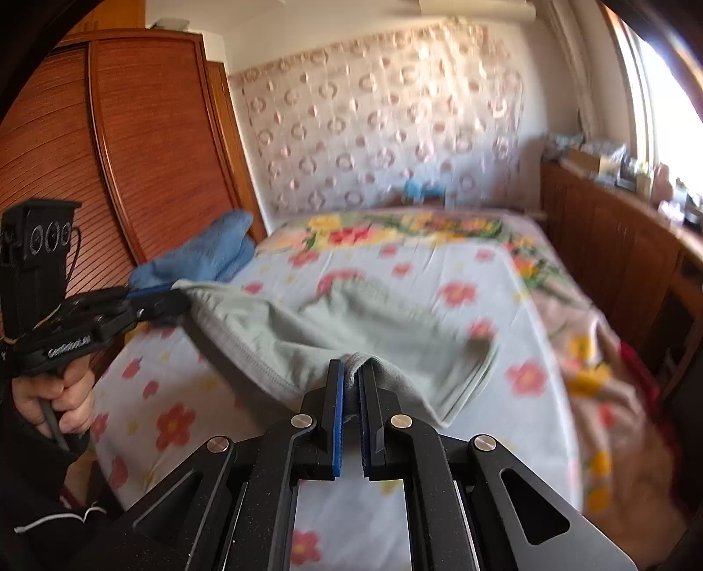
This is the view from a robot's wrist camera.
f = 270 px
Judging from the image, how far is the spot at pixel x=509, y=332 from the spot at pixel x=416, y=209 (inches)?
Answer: 51.9 inches
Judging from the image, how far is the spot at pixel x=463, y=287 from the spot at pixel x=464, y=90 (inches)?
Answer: 74.2 inches
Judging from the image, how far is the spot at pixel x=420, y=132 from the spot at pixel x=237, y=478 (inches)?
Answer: 84.8 inches
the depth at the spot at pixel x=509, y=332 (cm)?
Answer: 31.0 centimeters
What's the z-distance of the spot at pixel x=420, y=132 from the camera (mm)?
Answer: 1688 millimeters
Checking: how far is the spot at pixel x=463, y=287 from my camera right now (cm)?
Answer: 40.5 centimeters
